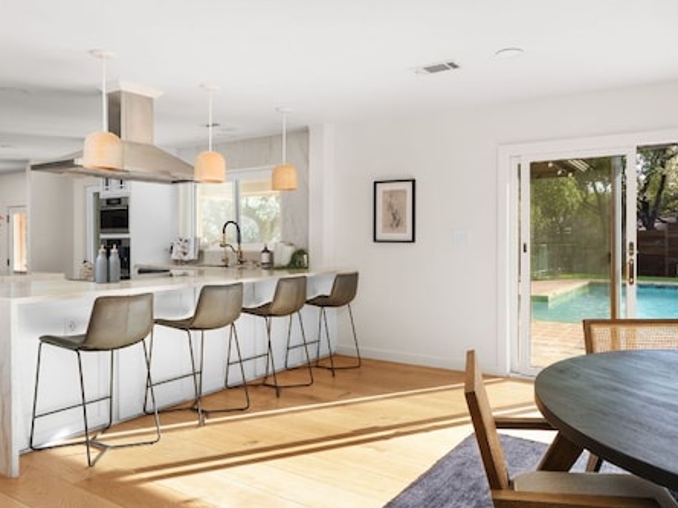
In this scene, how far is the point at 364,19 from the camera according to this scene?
9.54 feet

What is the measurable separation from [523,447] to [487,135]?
2.70 meters

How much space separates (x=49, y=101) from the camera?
4890 mm

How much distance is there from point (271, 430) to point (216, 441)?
0.34m

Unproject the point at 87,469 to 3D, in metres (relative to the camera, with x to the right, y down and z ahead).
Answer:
(-1.31, 1.13, 3.11)

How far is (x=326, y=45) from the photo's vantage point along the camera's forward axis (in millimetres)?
3335

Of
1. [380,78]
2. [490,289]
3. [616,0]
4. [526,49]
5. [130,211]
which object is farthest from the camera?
[130,211]

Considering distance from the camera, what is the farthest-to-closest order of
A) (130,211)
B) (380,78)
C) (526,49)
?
(130,211)
(380,78)
(526,49)

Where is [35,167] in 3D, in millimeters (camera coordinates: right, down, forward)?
(-2394, -699, 4622)

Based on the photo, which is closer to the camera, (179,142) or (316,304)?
(316,304)

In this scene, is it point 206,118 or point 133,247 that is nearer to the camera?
point 206,118

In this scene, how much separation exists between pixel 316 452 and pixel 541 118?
3159mm

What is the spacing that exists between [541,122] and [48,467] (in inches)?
163

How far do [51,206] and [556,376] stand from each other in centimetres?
887

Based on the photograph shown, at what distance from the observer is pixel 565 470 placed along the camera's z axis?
1.73 meters

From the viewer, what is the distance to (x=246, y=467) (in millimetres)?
3071

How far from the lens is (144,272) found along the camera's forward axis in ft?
21.7

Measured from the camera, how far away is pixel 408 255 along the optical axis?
527 cm

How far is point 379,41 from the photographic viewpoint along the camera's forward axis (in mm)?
3254

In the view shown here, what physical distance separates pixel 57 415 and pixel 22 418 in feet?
0.74

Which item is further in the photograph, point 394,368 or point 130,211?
point 130,211

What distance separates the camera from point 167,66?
12.6 ft

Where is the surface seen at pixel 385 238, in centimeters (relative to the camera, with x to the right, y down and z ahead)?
(46, -15, 539)
